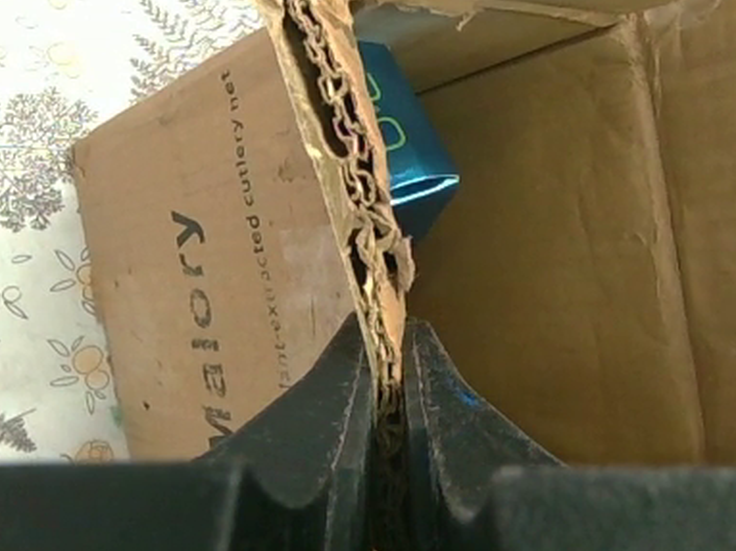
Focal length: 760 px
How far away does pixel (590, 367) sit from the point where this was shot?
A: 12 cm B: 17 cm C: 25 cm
C

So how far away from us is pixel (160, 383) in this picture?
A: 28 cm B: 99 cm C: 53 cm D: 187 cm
A

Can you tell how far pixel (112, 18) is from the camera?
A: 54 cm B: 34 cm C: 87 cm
B

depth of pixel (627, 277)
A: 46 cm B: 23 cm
B

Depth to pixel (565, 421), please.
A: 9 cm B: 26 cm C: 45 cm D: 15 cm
B

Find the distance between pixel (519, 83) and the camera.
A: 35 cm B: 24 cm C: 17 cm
B

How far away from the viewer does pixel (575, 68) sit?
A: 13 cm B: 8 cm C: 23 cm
C

